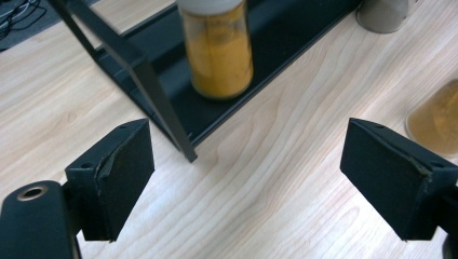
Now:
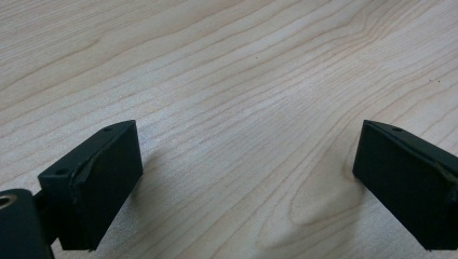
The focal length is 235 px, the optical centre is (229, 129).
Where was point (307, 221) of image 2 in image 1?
out of view
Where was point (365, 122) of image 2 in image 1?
on the gripper
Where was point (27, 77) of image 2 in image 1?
out of view
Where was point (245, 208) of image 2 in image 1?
out of view
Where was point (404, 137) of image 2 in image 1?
on the gripper
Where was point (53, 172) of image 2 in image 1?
on the gripper
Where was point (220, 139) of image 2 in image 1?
out of view
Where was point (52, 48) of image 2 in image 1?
out of view
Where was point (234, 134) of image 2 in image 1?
out of view
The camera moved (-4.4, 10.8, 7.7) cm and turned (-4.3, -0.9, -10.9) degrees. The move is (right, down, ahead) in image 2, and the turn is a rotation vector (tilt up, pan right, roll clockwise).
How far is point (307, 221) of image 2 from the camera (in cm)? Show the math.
In image 1: out of view, so can't triangulate
Depth by eye ~ 7.3 cm
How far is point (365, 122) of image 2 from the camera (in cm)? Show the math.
In image 1: it moves with the camera, so can't triangulate
Depth by eye ~ 6.9 cm
